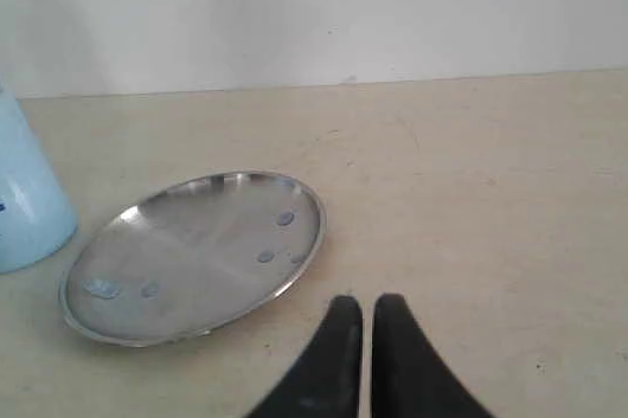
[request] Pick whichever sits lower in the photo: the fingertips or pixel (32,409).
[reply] pixel (32,409)
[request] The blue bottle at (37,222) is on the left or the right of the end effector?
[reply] left
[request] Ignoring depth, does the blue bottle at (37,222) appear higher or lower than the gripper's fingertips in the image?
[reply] higher
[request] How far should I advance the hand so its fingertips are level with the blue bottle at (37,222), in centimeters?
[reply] 34
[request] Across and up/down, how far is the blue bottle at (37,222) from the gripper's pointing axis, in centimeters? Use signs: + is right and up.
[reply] -27, -13
